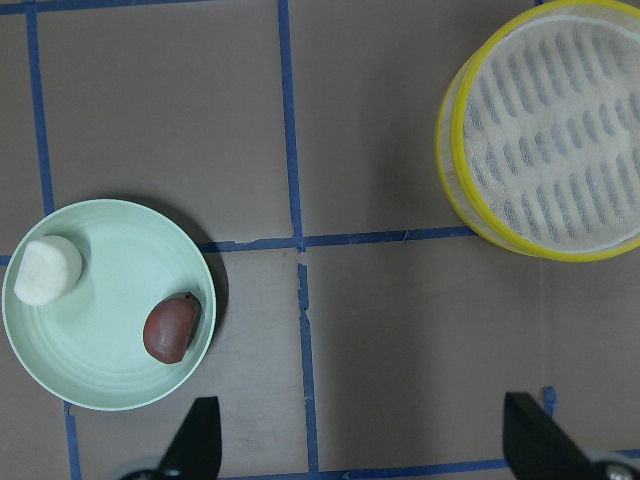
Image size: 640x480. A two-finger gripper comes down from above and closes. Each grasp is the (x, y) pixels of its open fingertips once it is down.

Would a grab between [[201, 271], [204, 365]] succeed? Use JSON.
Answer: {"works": false, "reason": "slips"}

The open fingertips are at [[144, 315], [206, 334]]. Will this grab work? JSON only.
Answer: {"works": true}

